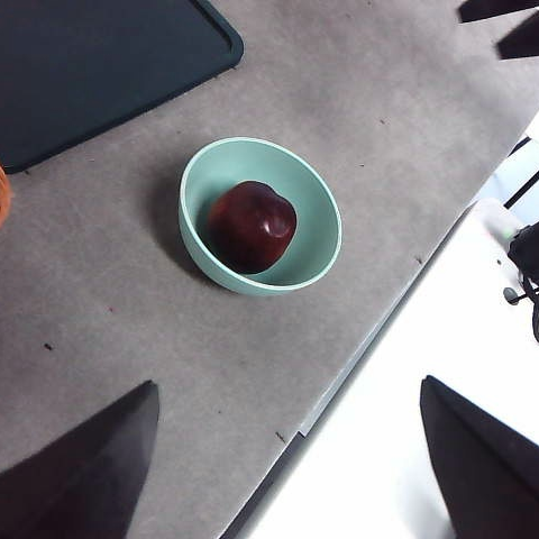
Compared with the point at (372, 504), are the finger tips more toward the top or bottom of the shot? top
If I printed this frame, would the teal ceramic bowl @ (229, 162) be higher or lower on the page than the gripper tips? higher
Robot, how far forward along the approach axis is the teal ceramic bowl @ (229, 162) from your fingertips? 28.1 centimeters
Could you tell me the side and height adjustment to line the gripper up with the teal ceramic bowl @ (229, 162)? left by 4.7 centimeters and up by 1.3 centimeters
